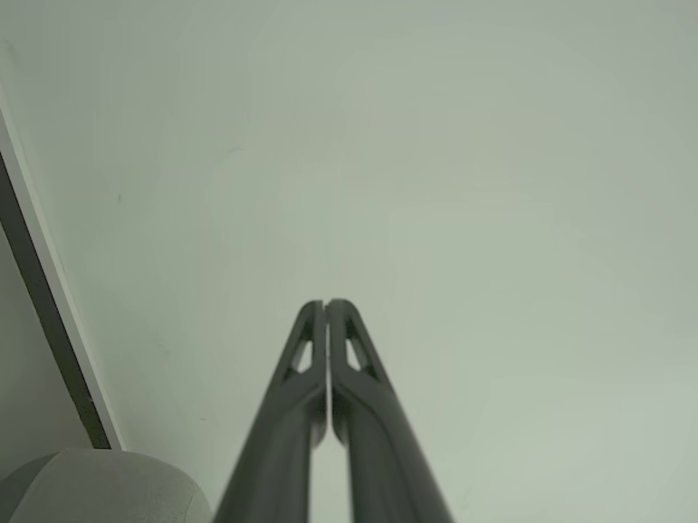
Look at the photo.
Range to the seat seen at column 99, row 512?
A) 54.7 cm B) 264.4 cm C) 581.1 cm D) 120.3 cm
A
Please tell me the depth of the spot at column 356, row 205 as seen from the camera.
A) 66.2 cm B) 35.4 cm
A
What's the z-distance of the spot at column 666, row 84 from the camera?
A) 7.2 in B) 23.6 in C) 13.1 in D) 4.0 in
B
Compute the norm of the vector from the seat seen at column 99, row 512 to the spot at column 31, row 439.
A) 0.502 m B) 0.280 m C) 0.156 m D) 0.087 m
B
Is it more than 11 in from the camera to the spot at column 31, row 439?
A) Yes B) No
A
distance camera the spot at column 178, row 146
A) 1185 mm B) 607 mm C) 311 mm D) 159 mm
B
